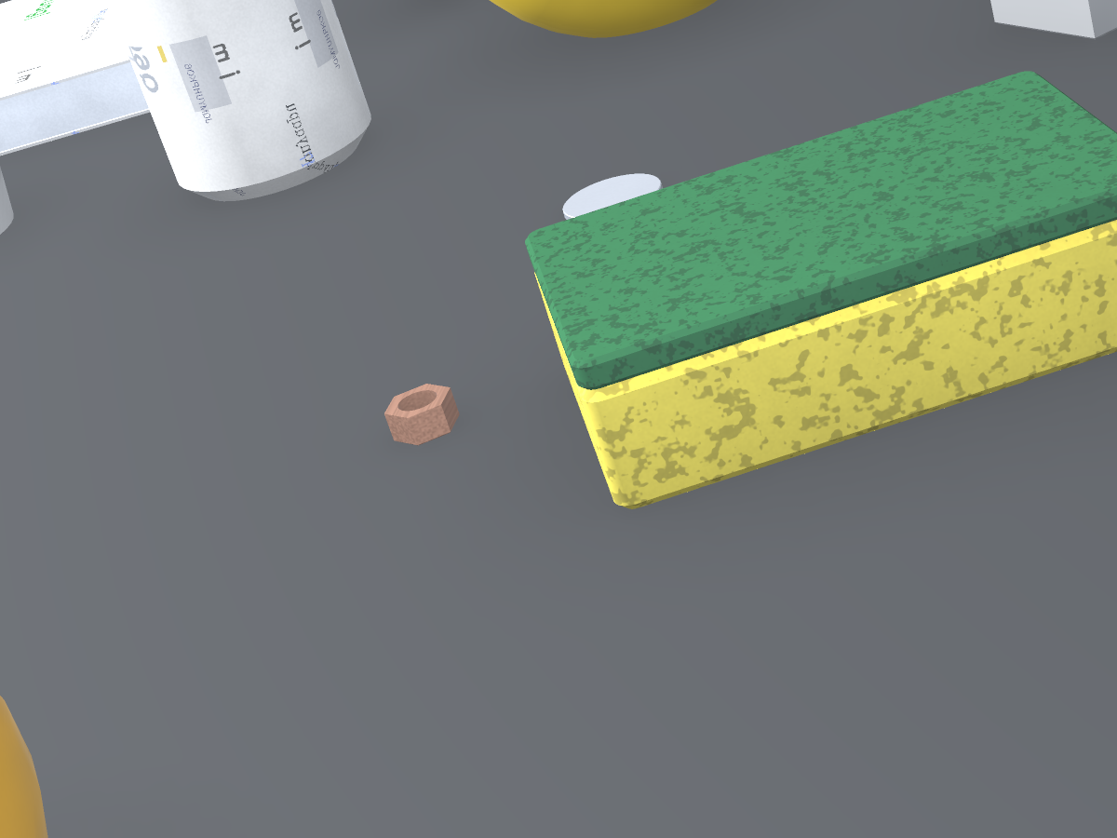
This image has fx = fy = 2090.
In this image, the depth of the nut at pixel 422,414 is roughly 43 cm.
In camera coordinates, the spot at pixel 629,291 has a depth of 39 cm.
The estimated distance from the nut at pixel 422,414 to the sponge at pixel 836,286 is 10 cm.
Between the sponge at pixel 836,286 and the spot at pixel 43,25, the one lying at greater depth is the spot at pixel 43,25.
